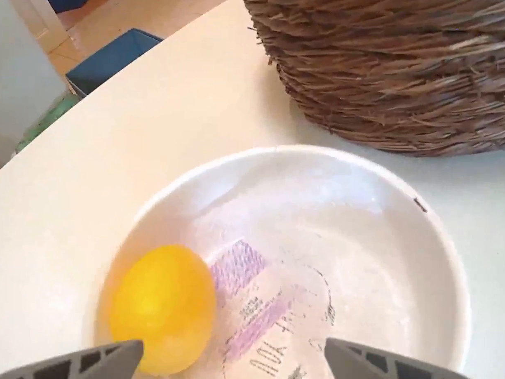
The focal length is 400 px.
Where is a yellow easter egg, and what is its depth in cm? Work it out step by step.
Pixel: (158, 317)
Opposite edges: (129, 266), (202, 352)
Apparent size = √((202 − 129)² + (352 − 266)²) = 113 px
True size ≈ 4.6 cm
Distance from the camera = focal length × true size / apparent size = 400 × 4.6 / 113 = 16.3 cm
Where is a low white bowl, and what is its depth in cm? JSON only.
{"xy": [443, 284], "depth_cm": 13.4}
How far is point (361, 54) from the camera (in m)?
0.17
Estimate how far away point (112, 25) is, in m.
2.37
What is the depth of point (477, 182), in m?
0.20
